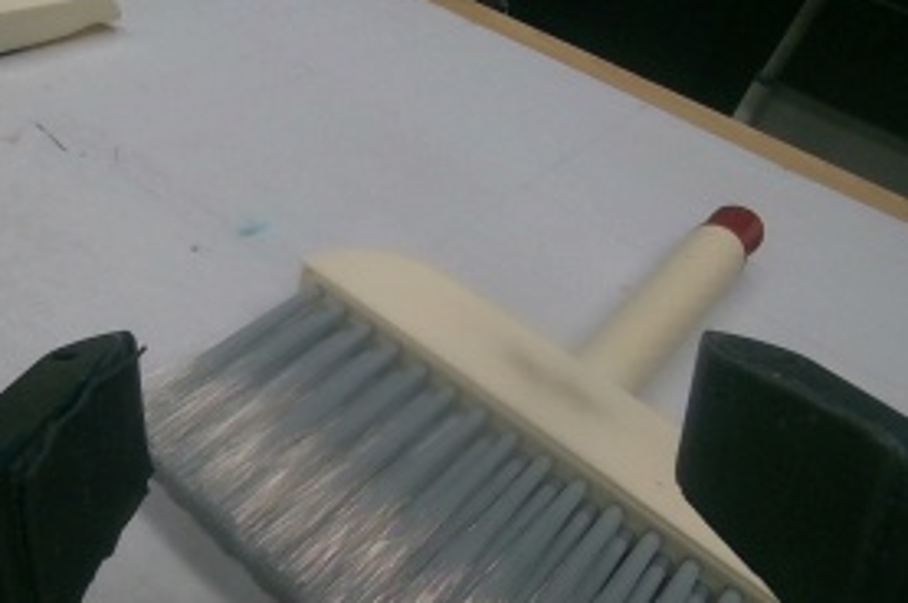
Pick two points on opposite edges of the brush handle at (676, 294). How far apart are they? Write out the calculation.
Actual span ≈ 2.1 cm
Edge pixels: (653, 272), (700, 317)
Apparent span = √((700 - 653)² + (317 - 272)²) = 65 px
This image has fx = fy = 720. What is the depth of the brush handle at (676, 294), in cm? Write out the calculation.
Distance = focal length × actual span / apparent span = 720 × 2.1 / 65 = 23.3 cm
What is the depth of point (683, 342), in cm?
24.3
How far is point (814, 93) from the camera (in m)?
1.394
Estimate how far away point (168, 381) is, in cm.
17.3
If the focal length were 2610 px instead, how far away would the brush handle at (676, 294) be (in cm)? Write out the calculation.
Distance = focal length × actual span / apparent span = 2610 × 2.1 / 65 = 84.3 cm
